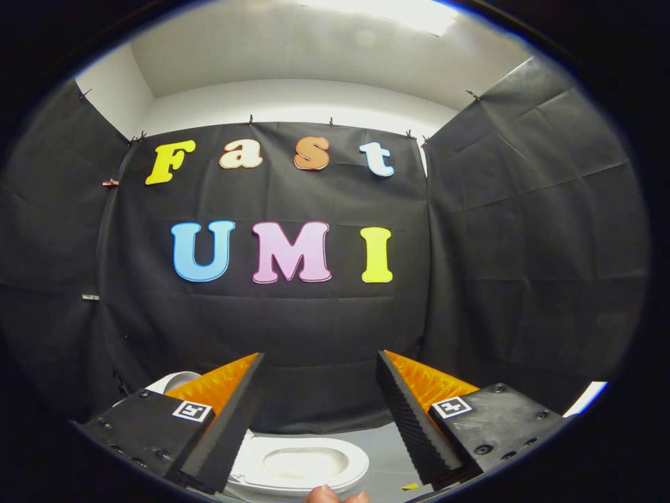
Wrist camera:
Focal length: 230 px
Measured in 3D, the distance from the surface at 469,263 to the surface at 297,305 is 31.4 in.
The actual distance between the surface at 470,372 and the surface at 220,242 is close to 53.2 in.
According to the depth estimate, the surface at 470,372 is 28.2 in from the camera.
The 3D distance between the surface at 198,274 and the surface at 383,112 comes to 75.4 in.
